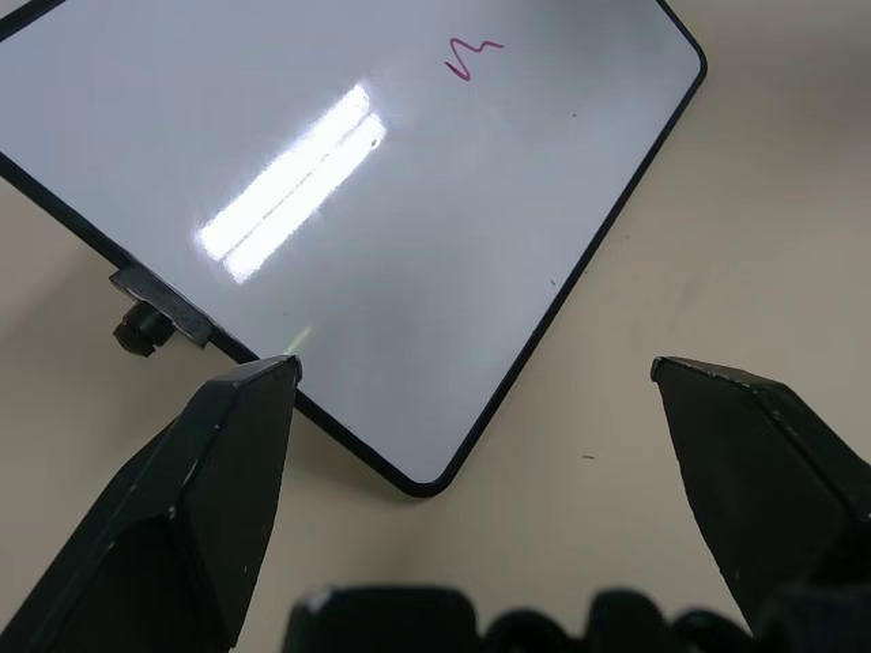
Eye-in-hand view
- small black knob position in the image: column 136, row 329
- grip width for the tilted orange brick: Tilted orange brick not visible
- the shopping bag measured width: Not in this picture
